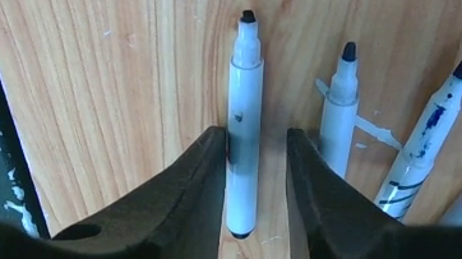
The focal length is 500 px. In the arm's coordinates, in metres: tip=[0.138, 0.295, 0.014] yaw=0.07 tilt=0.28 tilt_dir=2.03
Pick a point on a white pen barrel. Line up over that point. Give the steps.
White pen barrel: at (338, 118)
Spot straight below the gripper: (255, 141)
Gap right in the picture ≈ 0.023 m
Gap up in the picture ≈ 0.016 m
Picture right, in the arm's axes = (cos(yaw), sin(yaw)) = (cos(0.07), sin(0.07)) = (0.998, 0.070)
Picture up, in the arm's axes = (-sin(yaw), cos(yaw)) = (-0.070, 0.998)
Move = gap right × picture right + gap up × picture up = 0.023 × (0.998, 0.070) + 0.016 × (-0.070, 0.998) = (0.022, 0.018) m
Target = tip + move = (0.138, 0.295) + (0.022, 0.018) = (0.160, 0.313) m
Distance to move = √(0.022² + 0.018²) = 0.028 m
Lined up to begin with (within 0.02 m)? 0.028 ≥ 0.02, so no
